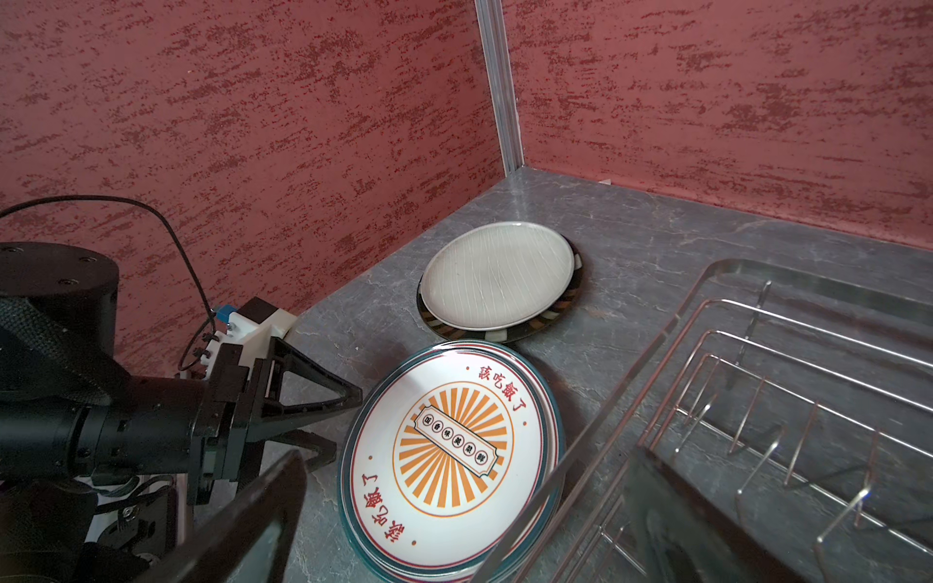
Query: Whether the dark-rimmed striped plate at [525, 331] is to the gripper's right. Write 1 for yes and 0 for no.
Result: 1
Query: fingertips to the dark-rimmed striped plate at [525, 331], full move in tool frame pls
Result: 7.6 centimeters right, then 12.1 centimeters down, then 24.1 centimeters forward
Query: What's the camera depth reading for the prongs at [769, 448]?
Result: 24.6 centimeters
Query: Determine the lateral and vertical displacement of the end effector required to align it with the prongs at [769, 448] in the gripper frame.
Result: 23.5 centimeters right, then 12.7 centimeters down
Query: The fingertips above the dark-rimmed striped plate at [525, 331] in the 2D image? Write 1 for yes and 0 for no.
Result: 0
